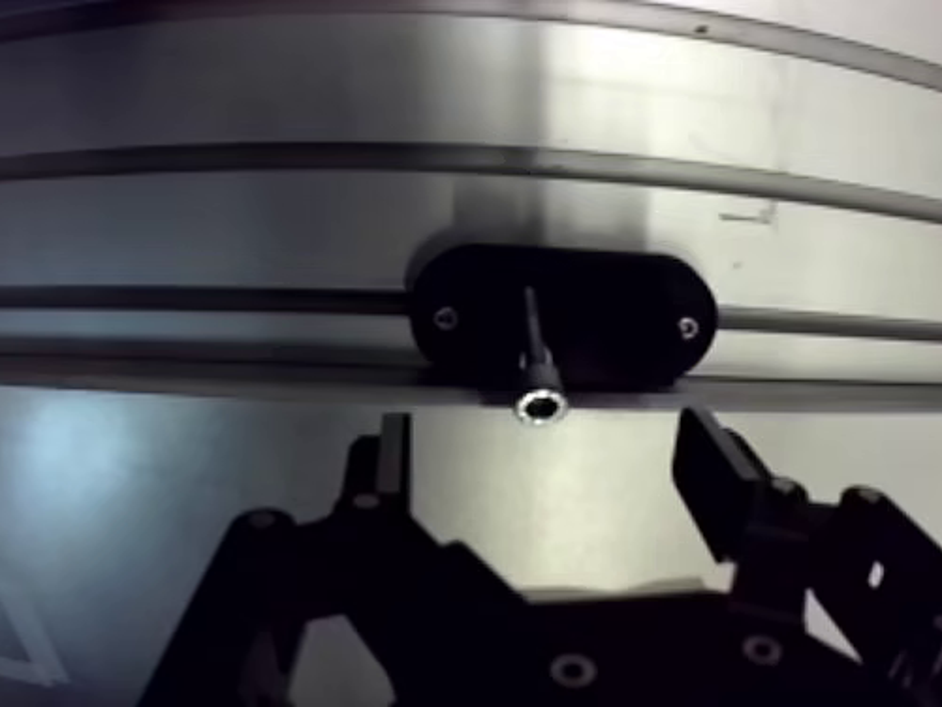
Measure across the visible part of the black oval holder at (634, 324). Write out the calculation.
Real span ≈ 10.4 cm
Edges: (409, 315), (718, 326)
Span in pixels = √((718 − 409)² + (326 − 315)²) = 309 px
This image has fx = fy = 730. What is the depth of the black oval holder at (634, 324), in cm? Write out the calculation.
Distance = focal length × real span ÷ span in pixels = 730 × 10.4 ÷ 309 = 24.6 cm
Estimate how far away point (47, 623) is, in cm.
30.9
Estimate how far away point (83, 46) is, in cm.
19.9
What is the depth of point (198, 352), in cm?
25.1
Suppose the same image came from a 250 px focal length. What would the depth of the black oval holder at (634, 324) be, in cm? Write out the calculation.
Distance = focal length × real span ÷ span in pixels = 250 × 10.4 ÷ 309 = 8.4 cm
